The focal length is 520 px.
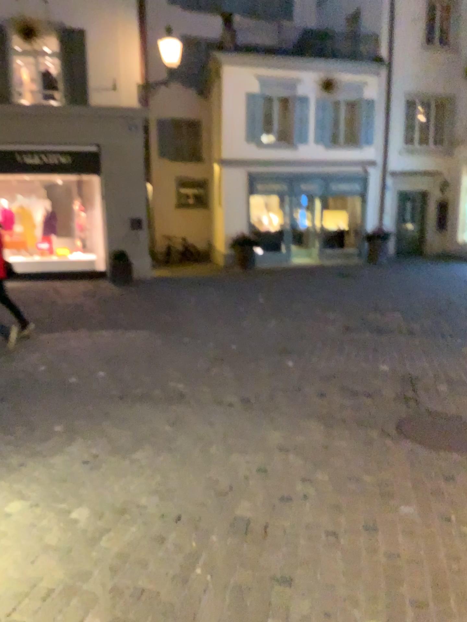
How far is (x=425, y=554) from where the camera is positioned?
2.63 m

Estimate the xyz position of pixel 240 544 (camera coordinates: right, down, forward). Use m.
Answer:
(0.04, 1.23, 2.68)

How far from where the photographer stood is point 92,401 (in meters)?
4.86

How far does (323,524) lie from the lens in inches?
112

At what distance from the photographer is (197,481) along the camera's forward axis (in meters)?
3.33

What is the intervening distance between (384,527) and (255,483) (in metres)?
0.82

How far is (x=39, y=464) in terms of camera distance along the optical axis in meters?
3.65

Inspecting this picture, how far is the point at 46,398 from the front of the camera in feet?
16.3

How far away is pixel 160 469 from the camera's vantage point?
3.50 metres

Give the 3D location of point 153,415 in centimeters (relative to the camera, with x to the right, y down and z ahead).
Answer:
(-68, 95, 448)

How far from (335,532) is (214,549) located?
0.66 m

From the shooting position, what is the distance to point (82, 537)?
2787 mm

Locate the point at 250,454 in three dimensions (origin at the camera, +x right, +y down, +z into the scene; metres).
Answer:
(0.13, 1.07, 3.72)

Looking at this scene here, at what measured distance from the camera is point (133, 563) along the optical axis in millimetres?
2531

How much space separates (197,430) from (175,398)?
2.62ft
